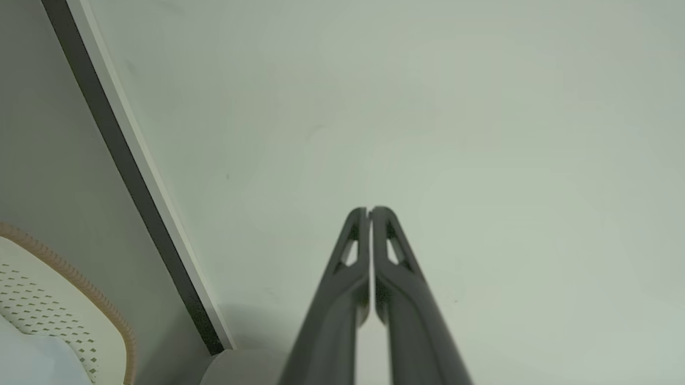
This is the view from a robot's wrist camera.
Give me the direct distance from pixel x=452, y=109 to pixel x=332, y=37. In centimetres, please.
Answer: approx. 20 centimeters
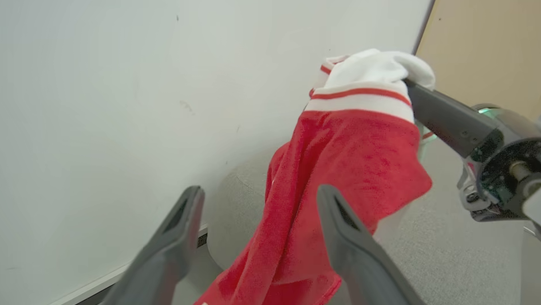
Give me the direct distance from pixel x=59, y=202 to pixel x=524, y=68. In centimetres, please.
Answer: approx. 148 centimeters
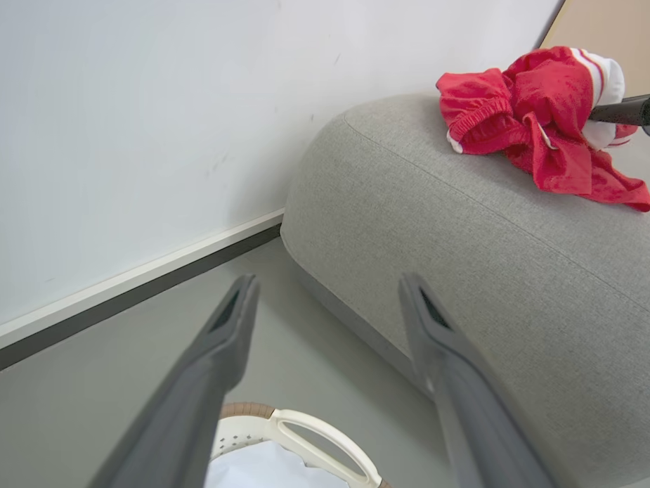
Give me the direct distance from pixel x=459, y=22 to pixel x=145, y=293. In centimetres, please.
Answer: approx. 84 centimeters
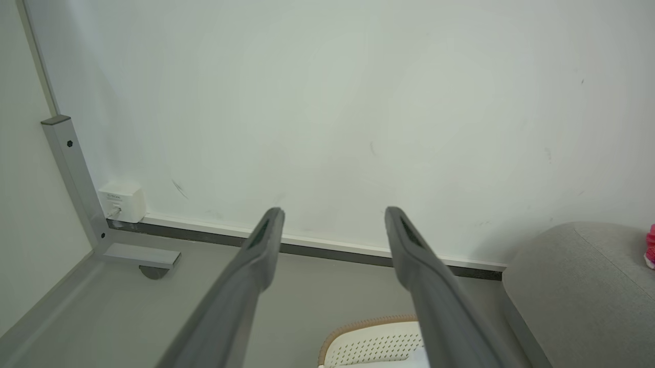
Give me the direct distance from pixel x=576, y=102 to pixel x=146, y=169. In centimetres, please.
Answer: approx. 97 centimeters
